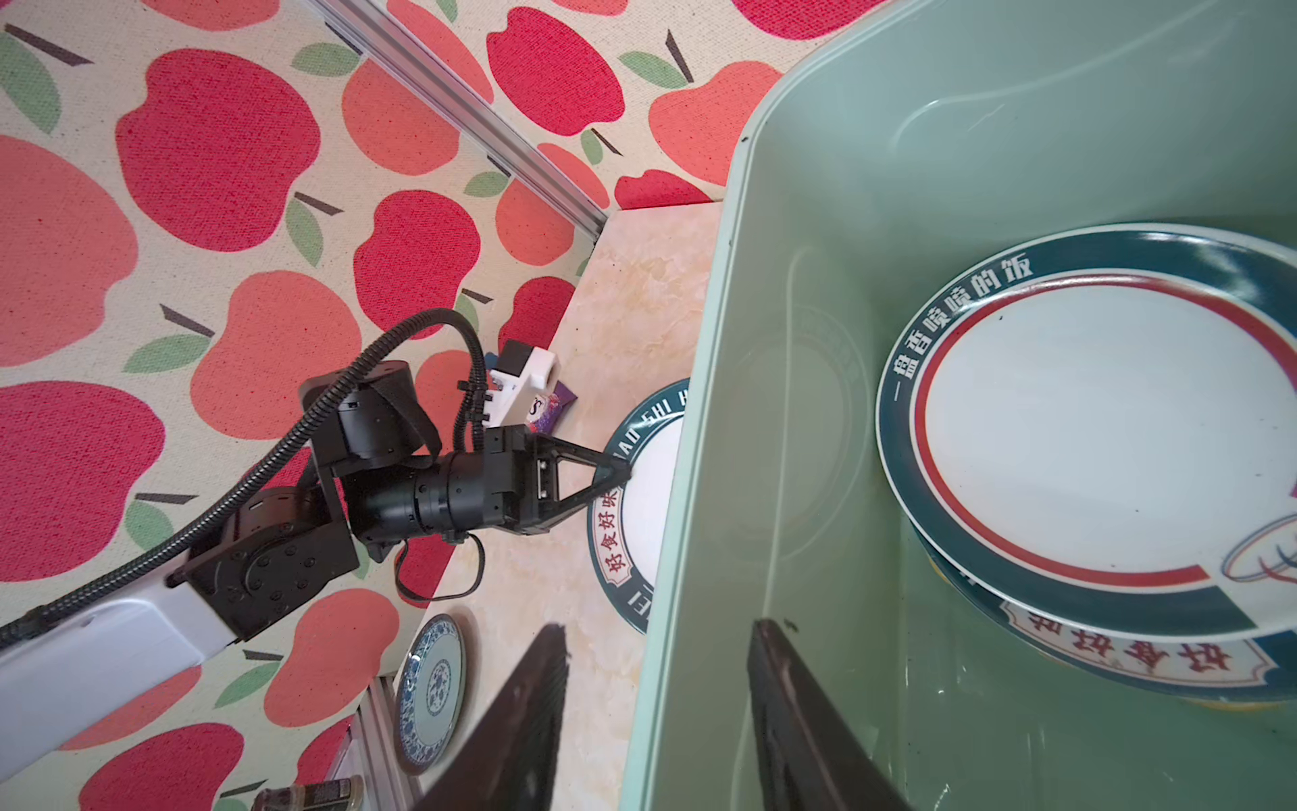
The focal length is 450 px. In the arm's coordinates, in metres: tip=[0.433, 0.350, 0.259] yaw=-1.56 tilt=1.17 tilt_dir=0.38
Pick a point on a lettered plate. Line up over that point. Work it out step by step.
Lettered plate: at (1087, 401)
Spot straight below the gripper: (928, 673)
Gap right in the picture ≈ 0.108 m
Gap up in the picture ≈ 0.101 m
Picture right, in the arm's axes = (cos(yaw), sin(yaw)) = (cos(-1.56), sin(-1.56)) = (0.011, -1.000)
Picture up, in the arm's axes = (-sin(yaw), cos(yaw)) = (1.000, 0.011)
Move = gap right × picture right + gap up × picture up = 0.108 × (0.011, -1.000) + 0.101 × (1.000, 0.011) = (0.102, -0.107) m
Goal = tip + move = (0.433, 0.350) + (0.102, -0.107) = (0.535, 0.243) m
Distance to move = √(0.102² + (-0.107)²) = 0.148 m
Lined up before the move (within 0.02 m)? 0.148 ≥ 0.02, so no
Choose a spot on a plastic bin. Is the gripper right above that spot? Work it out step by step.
Plastic bin: at (979, 125)
Spot straight below the gripper: (928, 673)
Gap right in the picture ≈ 0.107 m
Gap up in the picture ≈ 0.187 m
Picture right, in the arm's axes = (cos(yaw), sin(yaw)) = (cos(-1.56), sin(-1.56)) = (0.011, -1.000)
Picture up, in the arm's axes = (-sin(yaw), cos(yaw)) = (1.000, 0.011)
Move = gap right × picture right + gap up × picture up = 0.107 × (0.011, -1.000) + 0.187 × (1.000, 0.011) = (0.188, -0.105) m
Goal = tip + move = (0.433, 0.350) + (0.188, -0.105) = (0.621, 0.245) m
Distance to move = √(0.188² + (-0.105)²) = 0.215 m
Lined up (within 0.02 m)? 0.215 ≥ 0.02, so no
